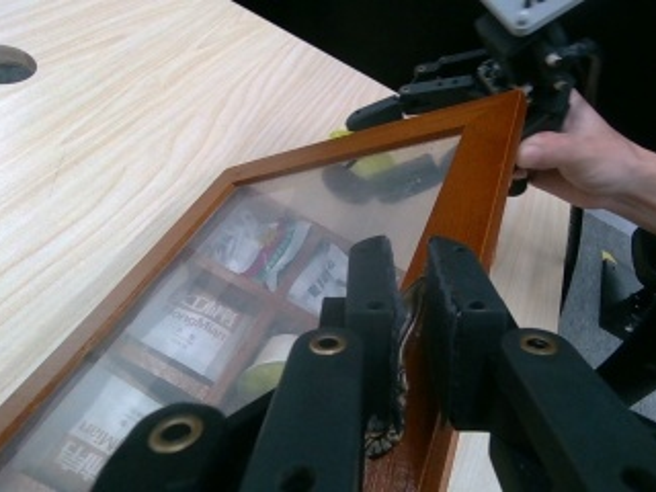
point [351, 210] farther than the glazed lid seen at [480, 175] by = 4.6 centimetres
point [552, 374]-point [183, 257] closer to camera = point [552, 374]
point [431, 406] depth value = 9.2 centimetres
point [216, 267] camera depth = 25.0 centimetres
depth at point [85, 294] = 29.1 centimetres
